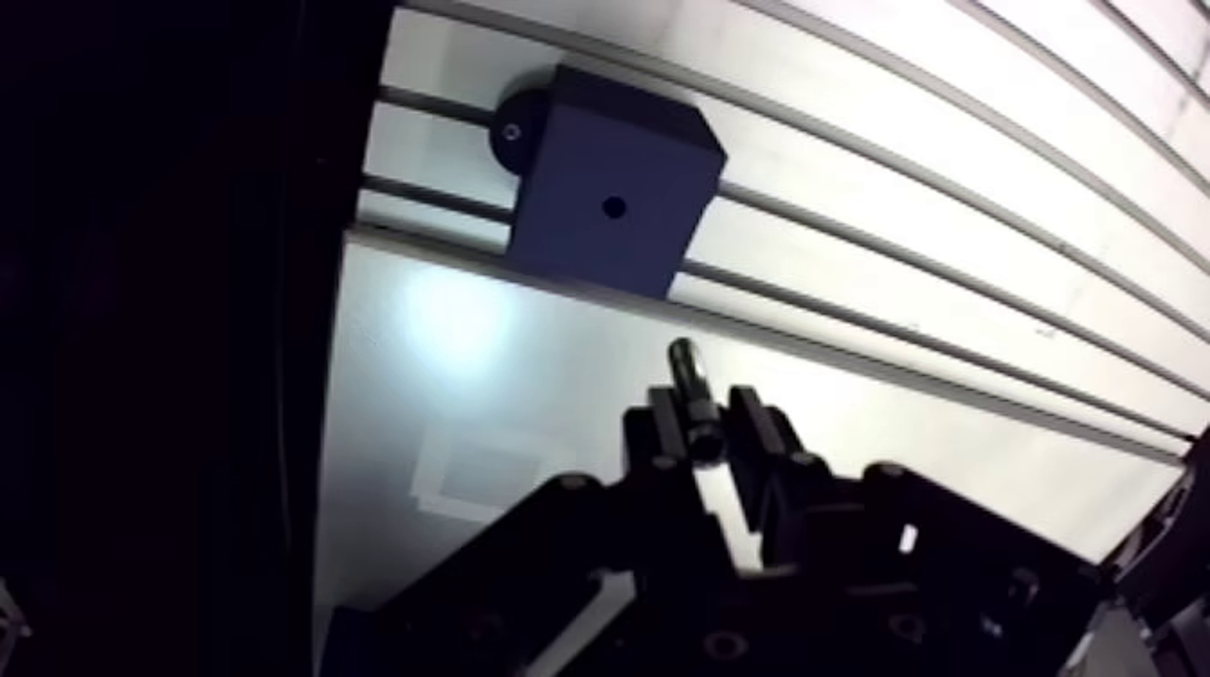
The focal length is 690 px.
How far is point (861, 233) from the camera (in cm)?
37.5
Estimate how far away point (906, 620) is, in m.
0.080
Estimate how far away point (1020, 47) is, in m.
0.299
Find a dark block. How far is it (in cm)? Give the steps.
Location: (620, 184)
Edges: (533, 164), (700, 216)
Size in pixels = √((700 - 533)² + (216 - 164)²) = 175 px
Physical size ≈ 7.3 cm
Depth = focal length · physical size / size in pixels = 690 · 7.3 / 175 = 28.8 cm
